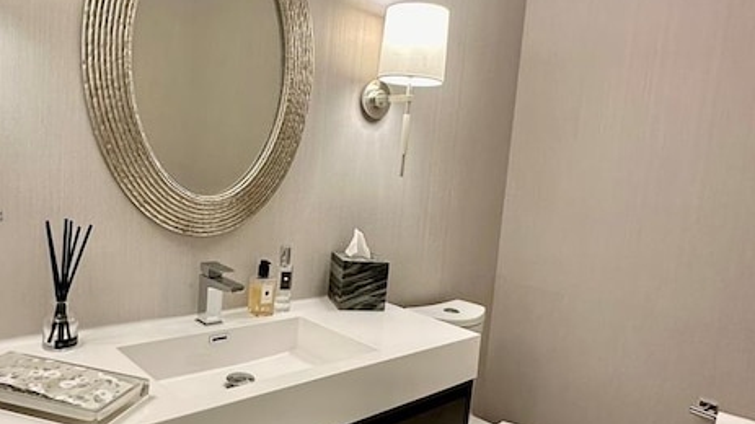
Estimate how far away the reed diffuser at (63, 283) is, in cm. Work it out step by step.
Edges: (68, 218), (67, 349)
Actual span ≈ 27.8 cm
Span in pixels = √((68 − 67)² + (349 − 218)²) = 131 px
Focal length ≈ 600 px
Depth = focal length × actual span / span in pixels = 600 × 27.8 / 131 = 127.3 cm
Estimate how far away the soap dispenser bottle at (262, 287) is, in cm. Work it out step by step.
Edges: (263, 259), (260, 317)
Actual span ≈ 16.1 cm
Span in pixels = √((263 − 260)² + (317 − 259)²) = 58 px
Depth = focal length × actual span / span in pixels = 600 × 16.1 / 58 = 166.6 cm
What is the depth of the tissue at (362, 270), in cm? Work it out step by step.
Edges: (358, 229), (358, 311)
Actual span ≈ 25.2 cm
Span in pixels = 311 − 229 = 82 px
Depth = focal length × actual span / span in pixels = 600 × 25.2 / 82 = 184.4 cm
